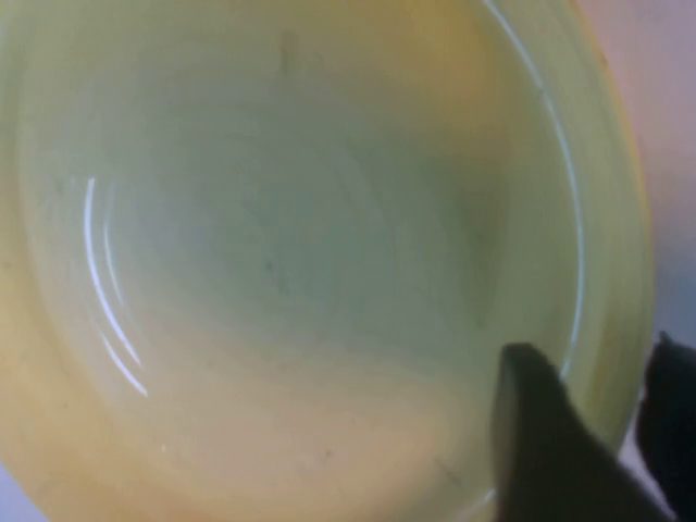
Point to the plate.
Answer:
(271, 250)

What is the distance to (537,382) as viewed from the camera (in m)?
0.098

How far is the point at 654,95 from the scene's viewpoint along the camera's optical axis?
122 mm

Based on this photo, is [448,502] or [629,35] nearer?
[629,35]

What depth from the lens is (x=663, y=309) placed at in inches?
5.12

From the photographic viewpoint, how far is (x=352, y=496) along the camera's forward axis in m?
0.167

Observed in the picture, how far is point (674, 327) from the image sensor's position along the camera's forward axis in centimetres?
13.0

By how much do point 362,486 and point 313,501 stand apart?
0.016 metres

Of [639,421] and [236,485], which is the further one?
[236,485]

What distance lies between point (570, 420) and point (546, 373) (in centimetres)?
1.5

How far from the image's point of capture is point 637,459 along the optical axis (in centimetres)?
12.0

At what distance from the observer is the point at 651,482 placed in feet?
0.376

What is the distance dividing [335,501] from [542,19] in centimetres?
12.2

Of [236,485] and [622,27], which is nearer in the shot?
[622,27]

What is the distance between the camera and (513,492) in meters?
0.071

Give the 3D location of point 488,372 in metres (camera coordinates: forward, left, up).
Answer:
(0.144, -0.033, -0.023)

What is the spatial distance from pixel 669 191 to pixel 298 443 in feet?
0.344

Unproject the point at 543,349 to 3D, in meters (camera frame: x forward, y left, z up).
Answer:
(0.139, -0.043, -0.017)
